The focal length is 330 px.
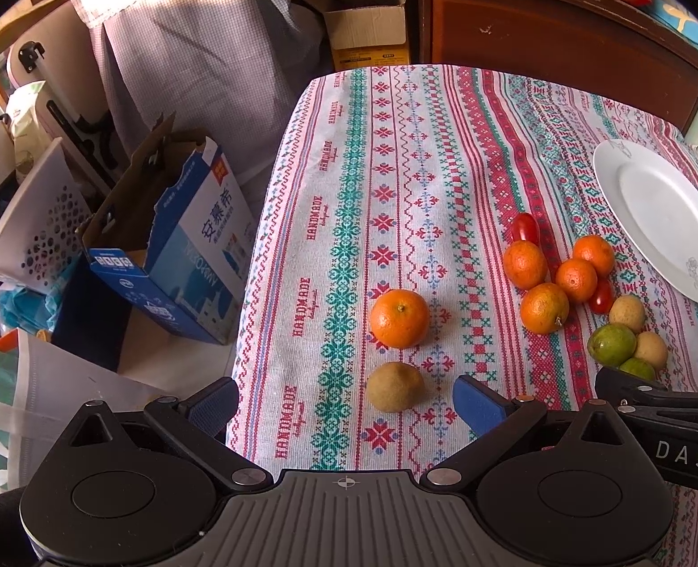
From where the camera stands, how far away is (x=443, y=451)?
0.151 meters

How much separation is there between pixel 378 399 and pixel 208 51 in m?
0.492

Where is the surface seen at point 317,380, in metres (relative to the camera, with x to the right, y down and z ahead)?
(-0.017, 0.053, 0.178)

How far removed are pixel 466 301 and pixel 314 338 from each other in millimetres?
95

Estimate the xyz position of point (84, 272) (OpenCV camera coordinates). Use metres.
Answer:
(-0.457, -0.025, 0.444)

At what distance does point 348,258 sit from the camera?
0.218m

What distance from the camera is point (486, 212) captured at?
232 millimetres

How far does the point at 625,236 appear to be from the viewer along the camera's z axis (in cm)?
20.9

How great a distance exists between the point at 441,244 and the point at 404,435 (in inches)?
4.87

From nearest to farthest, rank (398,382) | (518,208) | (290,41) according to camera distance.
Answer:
(398,382), (518,208), (290,41)

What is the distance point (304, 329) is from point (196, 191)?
32.8 centimetres

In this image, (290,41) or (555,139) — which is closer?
(555,139)

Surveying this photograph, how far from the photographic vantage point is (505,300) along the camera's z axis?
0.195m

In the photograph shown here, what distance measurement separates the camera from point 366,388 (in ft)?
0.528

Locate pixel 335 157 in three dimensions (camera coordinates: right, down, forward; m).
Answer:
(-0.011, -0.109, 0.273)

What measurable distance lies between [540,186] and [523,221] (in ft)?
0.209

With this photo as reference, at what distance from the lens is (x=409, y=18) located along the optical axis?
1.328 feet

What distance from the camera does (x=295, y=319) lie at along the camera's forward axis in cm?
19.9

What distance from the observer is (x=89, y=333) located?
45.4 centimetres

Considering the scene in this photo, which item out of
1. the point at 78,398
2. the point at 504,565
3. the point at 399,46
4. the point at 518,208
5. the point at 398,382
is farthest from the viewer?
the point at 399,46

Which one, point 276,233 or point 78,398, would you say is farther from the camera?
point 78,398

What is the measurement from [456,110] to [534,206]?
14.2cm

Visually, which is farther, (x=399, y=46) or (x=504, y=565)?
(x=399, y=46)
